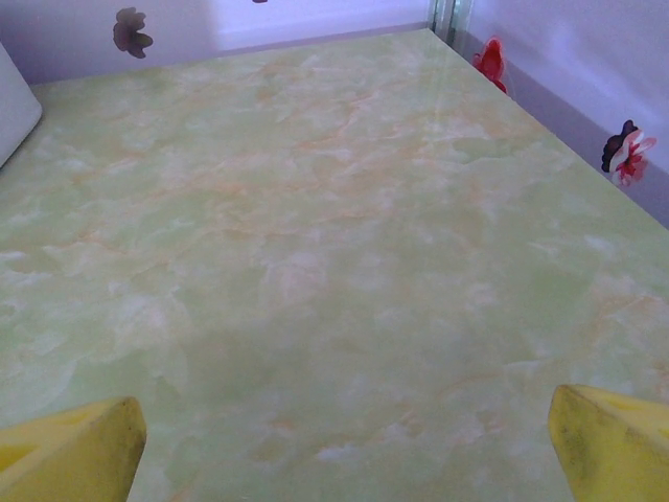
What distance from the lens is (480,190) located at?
0.826ft

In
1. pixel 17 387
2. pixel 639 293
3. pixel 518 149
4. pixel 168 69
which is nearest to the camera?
pixel 17 387

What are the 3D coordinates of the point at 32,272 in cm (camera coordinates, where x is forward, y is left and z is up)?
(21.0, 15.9, -1.1)

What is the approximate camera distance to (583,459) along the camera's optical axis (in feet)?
0.269

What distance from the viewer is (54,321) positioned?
19.1cm

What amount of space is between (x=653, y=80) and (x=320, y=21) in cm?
29.4

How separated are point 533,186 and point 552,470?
0.548 ft

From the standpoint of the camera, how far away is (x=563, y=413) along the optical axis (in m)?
0.088

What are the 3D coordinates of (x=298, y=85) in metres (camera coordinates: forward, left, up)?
(0.346, 0.033, 0.142)

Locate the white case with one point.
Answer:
(13, 99)

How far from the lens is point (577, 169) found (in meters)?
0.265

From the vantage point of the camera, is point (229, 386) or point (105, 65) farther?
point (105, 65)

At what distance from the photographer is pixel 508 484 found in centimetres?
14.4

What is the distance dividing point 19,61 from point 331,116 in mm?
285

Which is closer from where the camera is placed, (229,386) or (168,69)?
(229,386)

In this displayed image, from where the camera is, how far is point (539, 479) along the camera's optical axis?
145 mm

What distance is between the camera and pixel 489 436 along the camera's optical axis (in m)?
0.155

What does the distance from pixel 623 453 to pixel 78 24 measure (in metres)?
0.453
